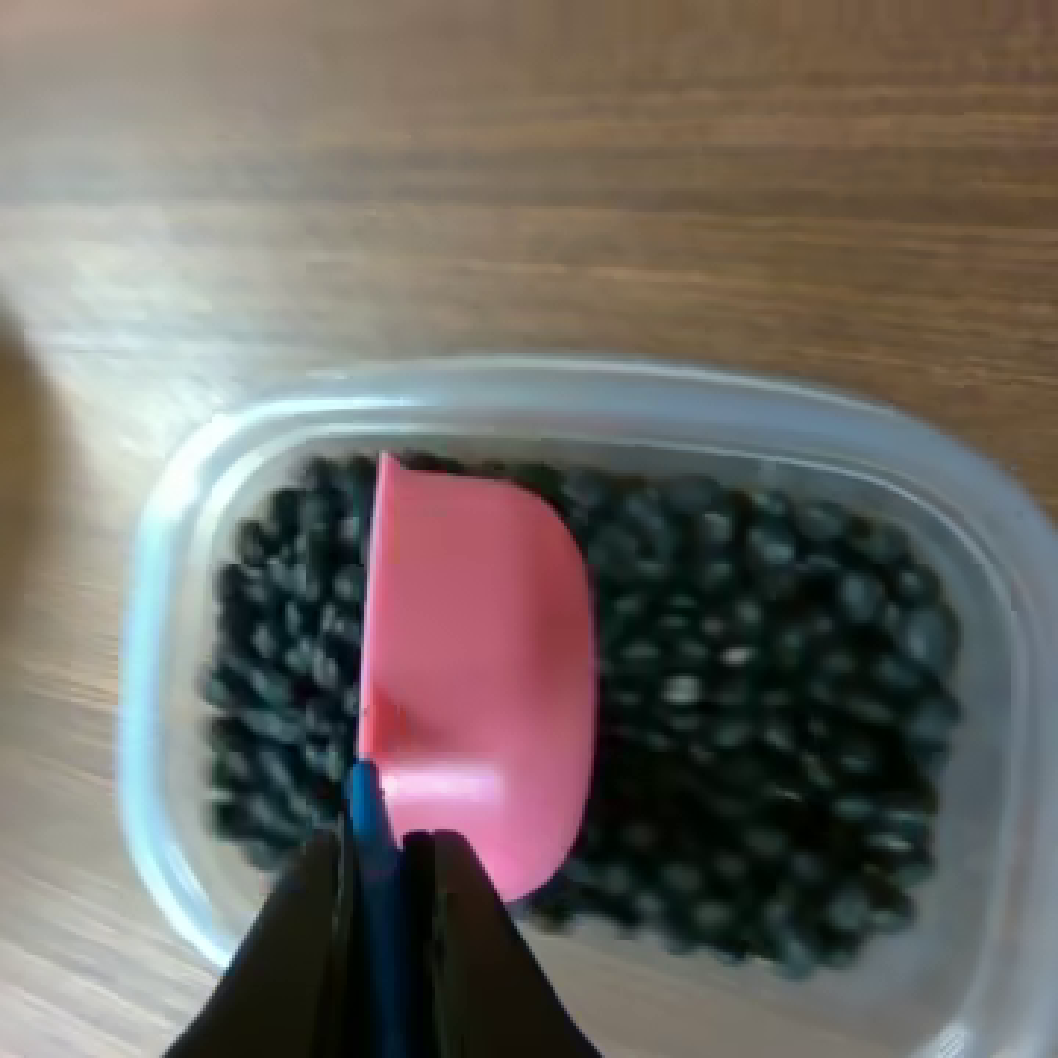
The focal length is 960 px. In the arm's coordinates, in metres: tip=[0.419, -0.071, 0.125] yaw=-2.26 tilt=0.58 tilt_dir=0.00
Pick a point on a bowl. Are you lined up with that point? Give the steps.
Bowl: at (959, 985)
Spot straight below the gripper: (589, 706)
Error right in the image ~ 0.061 m
Error up in the image ~ -0.033 m
Image right, in the arm's axes = (cos(yaw), sin(yaw)) = (cos(-2.26), sin(-2.26)) = (-0.636, -0.772)
Image up, in the arm's axes = (-sin(yaw), cos(yaw)) = (0.772, -0.636)
Move = error right * image right + error up * image up = 0.061 * (-0.636, -0.772) + (-0.033) * (0.772, -0.636) = (-0.064, -0.026) m
Target = tip + move = (0.419, -0.071) + (-0.064, -0.026) = (0.355, -0.097) m
Length of the move = sqrt((-0.064)**2 + (-0.026)**2) = 0.069 m
Lined up (within 0.02 m)? 0.069 >= 0.02, so no
